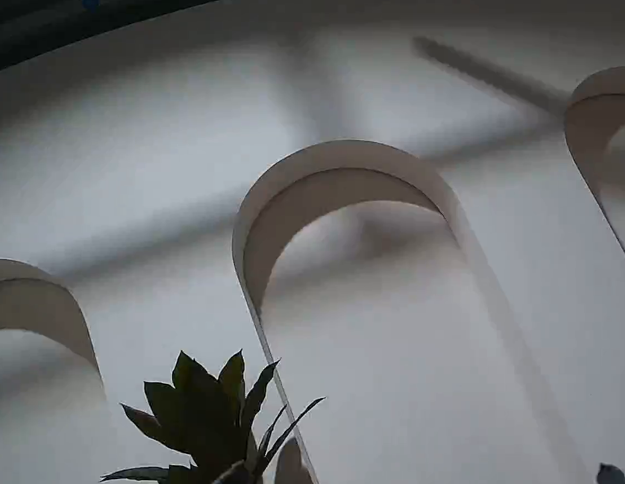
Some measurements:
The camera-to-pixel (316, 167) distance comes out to 7 ft.
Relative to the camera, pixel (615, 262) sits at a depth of 6 ft.
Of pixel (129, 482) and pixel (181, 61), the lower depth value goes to pixel (129, 482).
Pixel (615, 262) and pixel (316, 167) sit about 4 ft from each other.
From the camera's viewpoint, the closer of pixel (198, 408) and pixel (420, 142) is pixel (198, 408).
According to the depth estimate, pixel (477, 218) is 6 ft from the camera.
